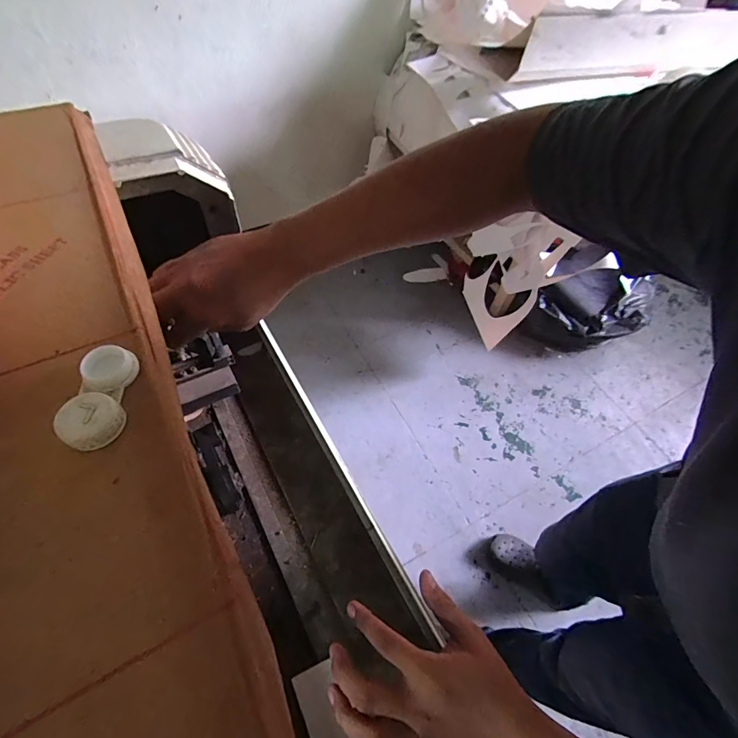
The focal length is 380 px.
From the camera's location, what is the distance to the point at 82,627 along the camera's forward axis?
147 millimetres

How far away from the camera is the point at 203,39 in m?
1.37

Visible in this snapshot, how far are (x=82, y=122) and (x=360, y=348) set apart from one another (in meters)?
1.48

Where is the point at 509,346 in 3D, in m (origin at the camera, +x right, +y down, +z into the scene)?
(0.714, -0.116, 1.950)

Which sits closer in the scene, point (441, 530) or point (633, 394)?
point (441, 530)

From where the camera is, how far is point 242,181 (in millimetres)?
1837

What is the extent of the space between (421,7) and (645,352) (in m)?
1.91

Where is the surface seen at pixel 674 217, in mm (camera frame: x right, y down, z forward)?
(202, -100, 252)

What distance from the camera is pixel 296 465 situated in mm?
531

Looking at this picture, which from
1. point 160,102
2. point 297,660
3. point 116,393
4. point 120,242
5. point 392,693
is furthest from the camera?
point 160,102

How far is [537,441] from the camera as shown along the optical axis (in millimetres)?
1600

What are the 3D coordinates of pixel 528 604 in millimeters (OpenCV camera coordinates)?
(523, 770, 1251)

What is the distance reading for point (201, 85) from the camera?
1.48 m

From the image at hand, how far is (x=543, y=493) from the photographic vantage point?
1466 mm

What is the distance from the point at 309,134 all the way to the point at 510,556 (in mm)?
1934

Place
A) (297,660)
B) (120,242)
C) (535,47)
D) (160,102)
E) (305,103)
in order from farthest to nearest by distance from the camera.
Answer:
1. (305,103)
2. (160,102)
3. (535,47)
4. (297,660)
5. (120,242)

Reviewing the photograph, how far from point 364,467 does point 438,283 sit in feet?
3.84

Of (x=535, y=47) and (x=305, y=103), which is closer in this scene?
(x=535, y=47)

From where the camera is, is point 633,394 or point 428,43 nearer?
point 428,43

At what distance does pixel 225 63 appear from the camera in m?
1.45

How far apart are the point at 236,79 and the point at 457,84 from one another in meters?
0.86

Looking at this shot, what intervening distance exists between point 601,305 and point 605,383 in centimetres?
37.3

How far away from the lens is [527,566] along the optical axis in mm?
1270
